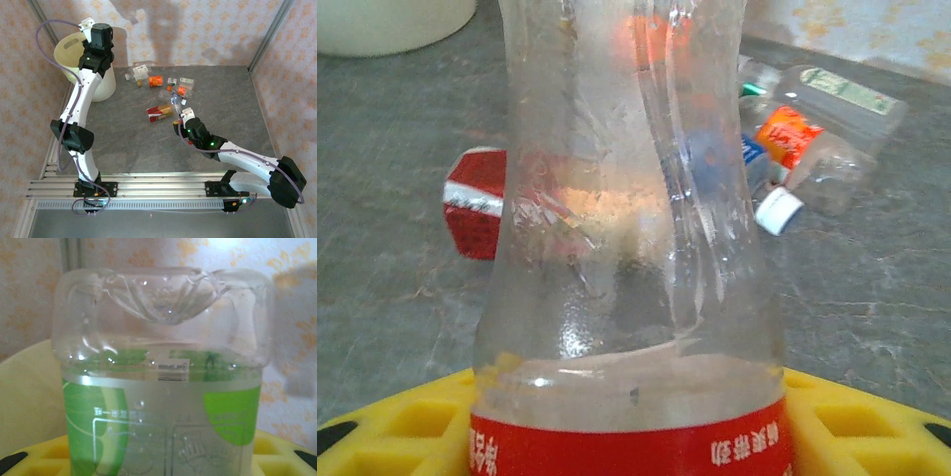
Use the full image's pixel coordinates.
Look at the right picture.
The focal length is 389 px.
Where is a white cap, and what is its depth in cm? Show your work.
Pixel: (777, 209)
Edges: (762, 227), (790, 193)
Size in pixels = sqrt((790 - 762)**2 + (227 - 193)**2) = 44 px
Real size ~ 3.0 cm
Distance = focal length * real size / size in pixels = 389 * 3.0 / 44 = 26.5 cm
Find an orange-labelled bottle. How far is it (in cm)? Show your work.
Pixel: (793, 134)
Edges: (780, 180), (816, 122)
Size in pixels = sqrt((816 - 780)**2 + (180 - 122)**2) = 68 px
Real size ~ 5.1 cm
Distance = focal length * real size / size in pixels = 389 * 5.1 / 68 = 29.2 cm
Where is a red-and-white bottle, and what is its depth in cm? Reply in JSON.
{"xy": [472, 204], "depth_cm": 23.1}
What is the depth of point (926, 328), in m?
0.267
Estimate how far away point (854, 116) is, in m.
0.322
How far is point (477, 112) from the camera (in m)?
0.377
